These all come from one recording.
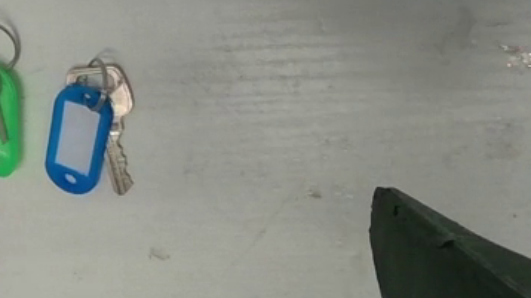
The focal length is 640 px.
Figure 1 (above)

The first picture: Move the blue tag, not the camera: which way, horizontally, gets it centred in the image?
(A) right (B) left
A
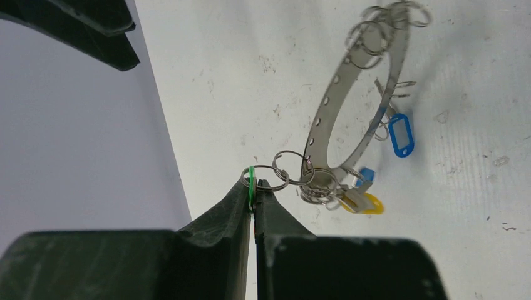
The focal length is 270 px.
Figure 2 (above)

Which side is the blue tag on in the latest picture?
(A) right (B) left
A
